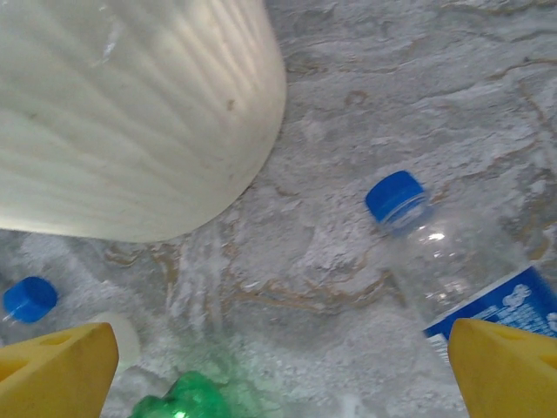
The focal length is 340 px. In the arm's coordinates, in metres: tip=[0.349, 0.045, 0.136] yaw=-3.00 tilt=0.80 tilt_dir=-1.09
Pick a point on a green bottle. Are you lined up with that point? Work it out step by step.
Green bottle: at (194, 396)
Spot straight below the gripper: (347, 324)
Gap right in the picture ≈ -0.078 m
Gap up in the picture ≈ -0.035 m
Picture right, in the arm's axes = (cos(yaw), sin(yaw)) = (cos(-3.00), sin(-3.00)) = (-0.990, -0.141)
Picture up, in the arm's axes = (-sin(yaw), cos(yaw)) = (0.141, -0.990)
Move = gap right × picture right + gap up × picture up = -0.078 × (-0.990, -0.141) + (-0.035) × (0.141, -0.990) = (0.072, 0.046) m
Goal = tip + move = (0.349, 0.045) + (0.072, 0.046) = (0.421, 0.091) m
Length of the move = √(0.072² + 0.046²) = 0.085 m
Lined up (within 0.02 m)? 0.085 ≥ 0.02, so no
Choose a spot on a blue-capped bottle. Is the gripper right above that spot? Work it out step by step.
Blue-capped bottle: at (457, 267)
Spot straight below the gripper: (347, 324)
Gap right in the picture ≈ 0.064 m
Gap up in the picture ≈ 0.029 m
Picture right, in the arm's axes = (cos(yaw), sin(yaw)) = (cos(-3.00), sin(-3.00)) = (-0.990, -0.141)
Picture up, in the arm's axes = (-sin(yaw), cos(yaw)) = (0.141, -0.990)
Move = gap right × picture right + gap up × picture up = 0.064 × (-0.990, -0.141) + 0.029 × (0.141, -0.990) = (-0.059, -0.038) m
Goal = tip + move = (0.349, 0.045) + (-0.059, -0.038) = (0.290, 0.007) m
Length of the move = √((-0.059)² + (-0.038)²) = 0.070 m
Lined up (within 0.02 m)? 0.070 ≥ 0.02, so no
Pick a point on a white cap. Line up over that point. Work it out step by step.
White cap: at (124, 331)
Spot straight below the gripper: (347, 324)
Gap right in the picture ≈ -0.141 m
Gap up in the picture ≈ -0.003 m
Picture right, in the arm's axes = (cos(yaw), sin(yaw)) = (cos(-3.00), sin(-3.00)) = (-0.990, -0.141)
Picture up, in the arm's axes = (-sin(yaw), cos(yaw)) = (0.141, -0.990)
Move = gap right × picture right + gap up × picture up = -0.141 × (-0.990, -0.141) + (-0.003) × (0.141, -0.990) = (0.139, 0.023) m
Goal = tip + move = (0.349, 0.045) + (0.139, 0.023) = (0.488, 0.068) m
Length of the move = √(0.139² + 0.023²) = 0.141 m
Already lined up (within 0.02 m)? 0.141 ≥ 0.02, so no
